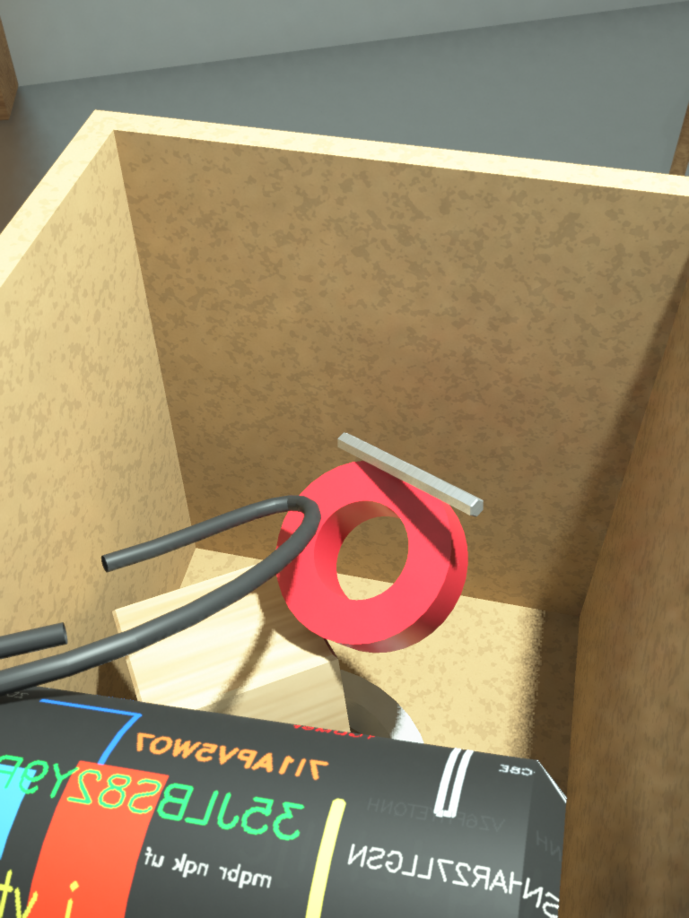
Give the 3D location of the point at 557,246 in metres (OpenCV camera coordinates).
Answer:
(0.065, -0.065, 0.301)

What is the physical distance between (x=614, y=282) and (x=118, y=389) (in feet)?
0.554

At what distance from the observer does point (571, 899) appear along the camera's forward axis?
331mm

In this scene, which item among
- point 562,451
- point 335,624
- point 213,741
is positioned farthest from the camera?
point 562,451

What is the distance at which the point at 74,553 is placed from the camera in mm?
327

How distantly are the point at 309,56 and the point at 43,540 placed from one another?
8.396 ft

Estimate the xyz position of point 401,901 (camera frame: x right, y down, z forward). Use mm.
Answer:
(9, 71, 158)

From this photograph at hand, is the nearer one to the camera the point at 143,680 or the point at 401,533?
the point at 143,680

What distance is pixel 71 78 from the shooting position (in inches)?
99.90

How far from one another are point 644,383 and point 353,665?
176mm

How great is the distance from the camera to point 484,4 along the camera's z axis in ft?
8.788

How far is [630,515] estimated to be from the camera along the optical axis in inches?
13.31

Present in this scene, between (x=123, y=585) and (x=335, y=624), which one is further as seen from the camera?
(x=123, y=585)

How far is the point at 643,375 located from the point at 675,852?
6.76 inches

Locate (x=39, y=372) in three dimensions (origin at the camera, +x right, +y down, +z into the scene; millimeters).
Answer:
(-87, -25, 282)

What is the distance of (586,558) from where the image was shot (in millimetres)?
409

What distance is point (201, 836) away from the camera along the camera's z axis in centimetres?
16.9

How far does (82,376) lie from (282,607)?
0.101m

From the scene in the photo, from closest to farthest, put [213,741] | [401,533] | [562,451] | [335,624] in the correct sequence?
[213,741]
[335,624]
[562,451]
[401,533]

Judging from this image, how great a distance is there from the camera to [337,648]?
430 millimetres

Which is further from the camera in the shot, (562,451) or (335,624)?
(562,451)

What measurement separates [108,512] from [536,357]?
15.9 centimetres

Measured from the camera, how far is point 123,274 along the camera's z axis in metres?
0.330
